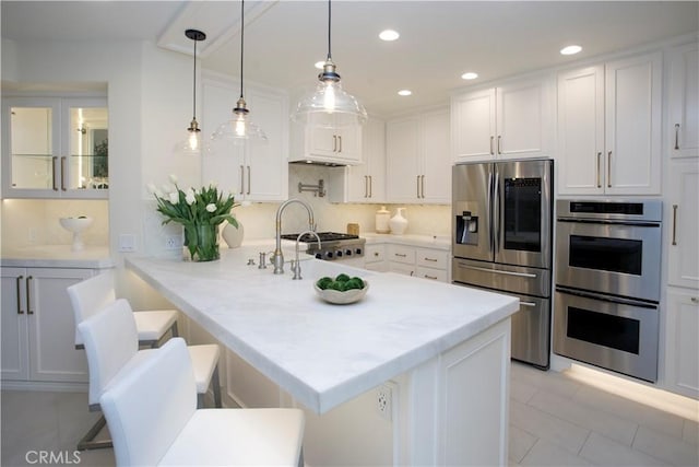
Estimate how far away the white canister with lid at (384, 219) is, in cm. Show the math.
Edge pixels: (383, 205), (383, 233)
Actual size ≈ 36.4 cm
Size in the image = 233 - 205 = 28 px
Focal length ≈ 380 px
Distance from the camera = focal length × actual size / size in the image = 380 × 36.4 / 28 = 494.0 cm
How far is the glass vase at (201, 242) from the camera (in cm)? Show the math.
Edge pixels: (201, 223), (201, 261)
Actual size ≈ 25.5 cm
Size in the image = 261 - 223 = 38 px
Distance from the camera = focal length × actual size / size in the image = 380 × 25.5 / 38 = 255.0 cm
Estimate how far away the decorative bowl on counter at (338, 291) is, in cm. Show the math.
Edge pixels: (314, 287), (368, 287)
Actual size ≈ 21.5 cm
Size in the image = 368 - 314 = 54 px
Distance from the camera = focal length × actual size / size in the image = 380 × 21.5 / 54 = 151.3 cm
